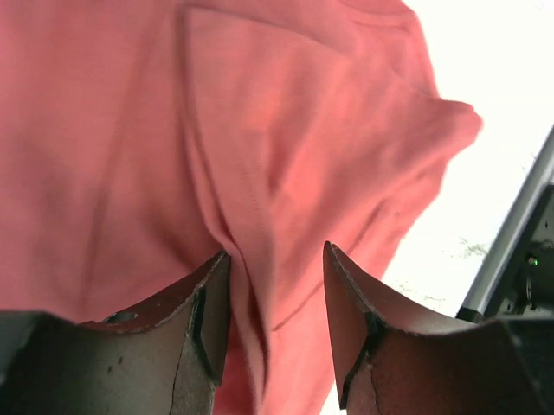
### How far apart, point to point, are the spot at pixel (494, 84) and the spot at pixel (136, 231)? Answer in centimeters.
30.9 centimetres.

### How far is the spot at pixel (136, 231) from where the picture was taken? Answer in centimeters.
15.2 centimetres.

### Estimate the camera's range to the spot at pixel (473, 158). Answer in centimeters.
28.4 centimetres.

### For the log: distance between the spot at pixel (473, 158) and the spot at pixel (78, 107)? Answer in centimeters.
28.6 centimetres.

